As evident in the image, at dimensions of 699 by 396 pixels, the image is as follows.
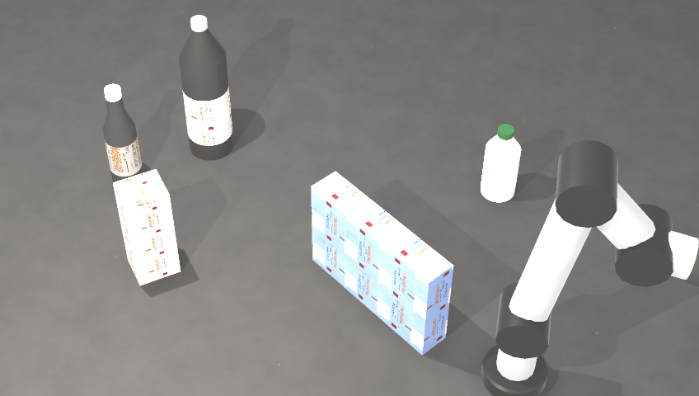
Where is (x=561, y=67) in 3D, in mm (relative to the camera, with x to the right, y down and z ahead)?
(457, -281, 2514)

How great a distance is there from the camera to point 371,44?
2562 millimetres

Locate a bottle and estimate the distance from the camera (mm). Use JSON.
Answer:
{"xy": [500, 166], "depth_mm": 2163}

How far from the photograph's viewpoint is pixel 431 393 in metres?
1.927

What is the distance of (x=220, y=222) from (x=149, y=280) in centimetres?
18.7

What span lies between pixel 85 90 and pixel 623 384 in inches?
49.21

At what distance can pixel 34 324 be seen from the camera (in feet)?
6.621

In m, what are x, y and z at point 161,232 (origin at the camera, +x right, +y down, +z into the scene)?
(-0.324, 0.059, 2.012)

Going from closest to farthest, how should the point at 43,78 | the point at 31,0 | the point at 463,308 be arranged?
the point at 463,308 < the point at 43,78 < the point at 31,0

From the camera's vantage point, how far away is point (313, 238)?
6.825 feet

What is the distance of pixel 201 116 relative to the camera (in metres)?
2.222

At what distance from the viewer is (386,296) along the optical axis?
197.5cm

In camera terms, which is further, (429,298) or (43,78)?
(43,78)

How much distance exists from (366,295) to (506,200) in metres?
0.376

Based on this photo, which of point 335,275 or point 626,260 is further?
point 335,275

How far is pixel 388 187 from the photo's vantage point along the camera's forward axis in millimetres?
2257

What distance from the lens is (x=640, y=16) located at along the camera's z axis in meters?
2.641

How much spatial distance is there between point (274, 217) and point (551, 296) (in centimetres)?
64.3
